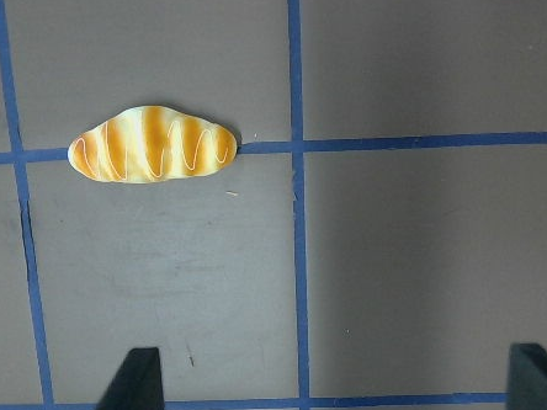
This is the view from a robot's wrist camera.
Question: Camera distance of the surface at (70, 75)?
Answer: ~49.0 cm

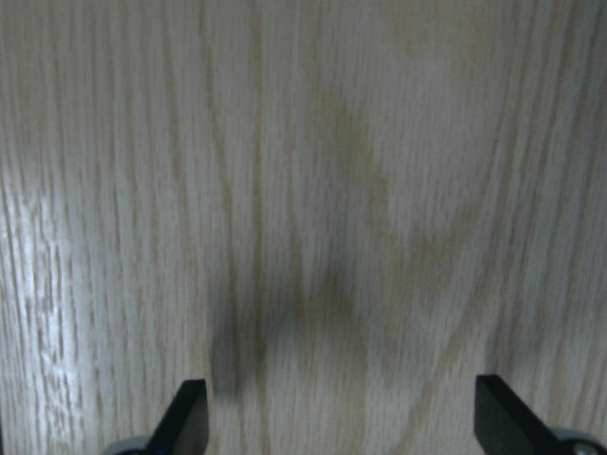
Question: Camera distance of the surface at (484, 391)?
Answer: ~13.8 cm

